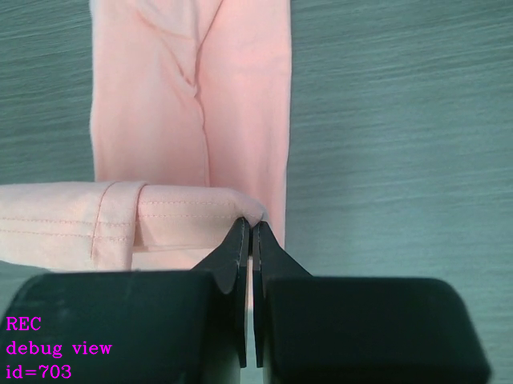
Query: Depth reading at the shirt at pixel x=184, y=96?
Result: It's about 307 millimetres away.
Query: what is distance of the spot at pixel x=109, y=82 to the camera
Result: Around 311 millimetres.
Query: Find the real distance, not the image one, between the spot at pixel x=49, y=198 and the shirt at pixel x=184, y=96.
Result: Best guess: 180 millimetres.
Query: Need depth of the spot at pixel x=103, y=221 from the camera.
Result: Around 150 millimetres.
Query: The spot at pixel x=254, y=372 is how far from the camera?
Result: About 83 millimetres from the camera.
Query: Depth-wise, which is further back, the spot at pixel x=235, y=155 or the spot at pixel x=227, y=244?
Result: That's the spot at pixel x=235, y=155.
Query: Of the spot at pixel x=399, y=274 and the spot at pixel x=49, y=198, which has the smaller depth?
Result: It looks like the spot at pixel x=49, y=198 is nearer.
